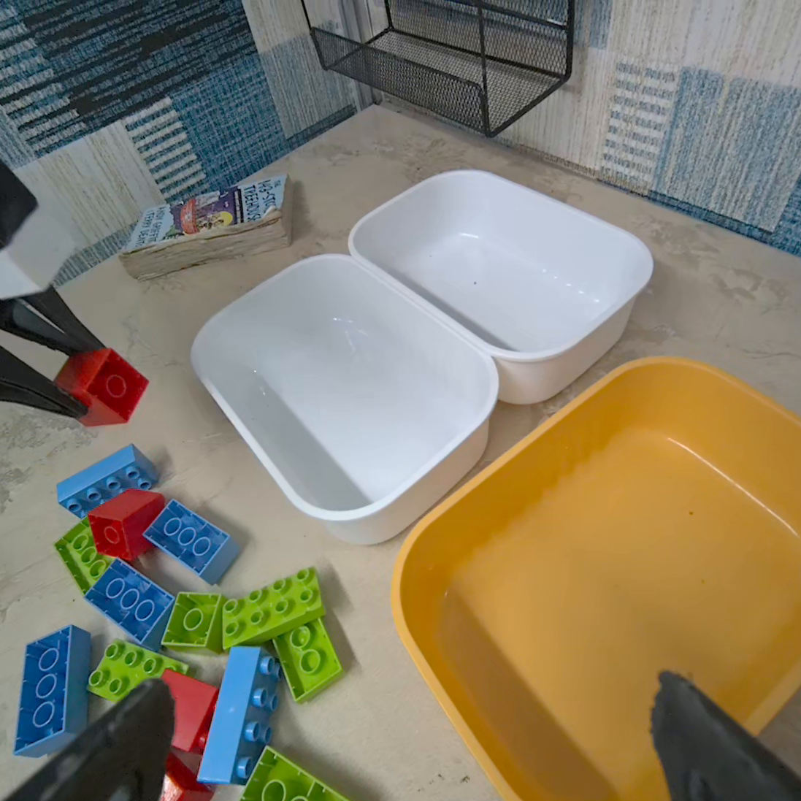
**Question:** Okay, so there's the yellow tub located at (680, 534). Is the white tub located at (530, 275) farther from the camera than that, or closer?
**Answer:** farther

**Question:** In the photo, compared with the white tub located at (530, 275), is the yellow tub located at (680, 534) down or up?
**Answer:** down

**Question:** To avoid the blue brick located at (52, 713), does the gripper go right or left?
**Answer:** right

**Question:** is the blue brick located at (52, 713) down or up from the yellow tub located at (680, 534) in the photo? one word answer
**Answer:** down

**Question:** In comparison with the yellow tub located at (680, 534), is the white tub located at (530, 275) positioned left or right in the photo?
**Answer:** left

